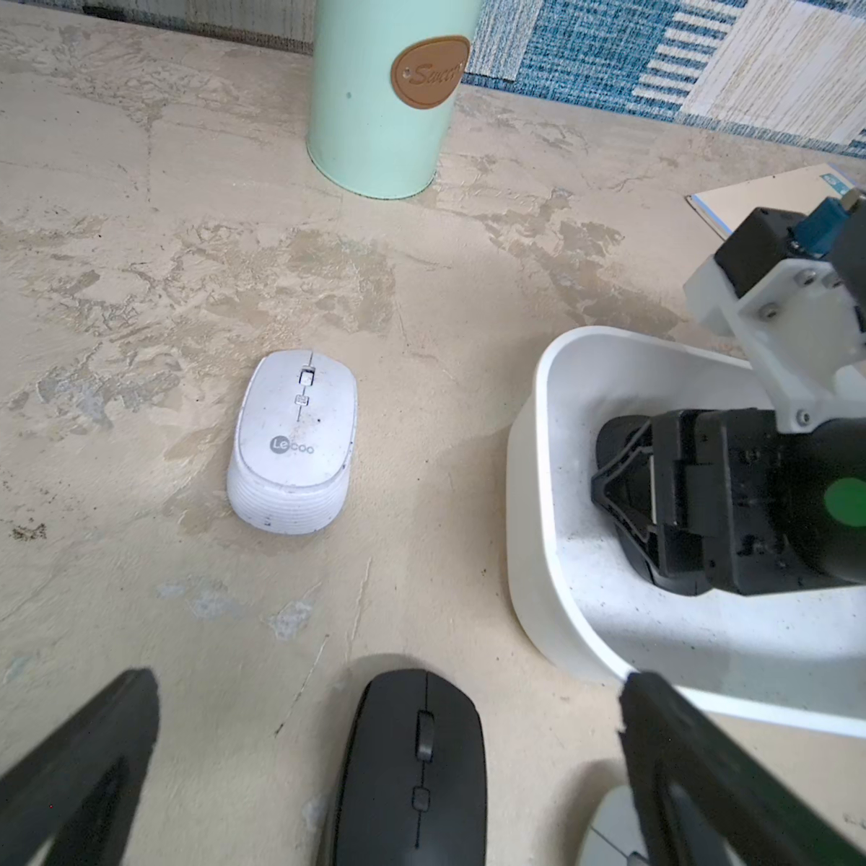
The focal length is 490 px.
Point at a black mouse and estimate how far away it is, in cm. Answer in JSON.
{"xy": [409, 813], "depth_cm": 16.9}
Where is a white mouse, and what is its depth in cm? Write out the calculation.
Position in the image: (298, 416)
Opposite edges: (279, 532), (309, 350)
Size in the image = sqrt((309 - 279)^2 + (532 - 350)^2) = 184 px
True size ≈ 9.4 cm
Depth = focal length * true size / size in the image = 490 * 9.4 / 184 = 25.0 cm
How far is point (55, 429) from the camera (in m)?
0.235
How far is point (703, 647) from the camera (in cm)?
24.6
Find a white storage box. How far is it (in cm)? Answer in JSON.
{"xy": [808, 659], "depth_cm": 25.5}
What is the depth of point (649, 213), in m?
0.436
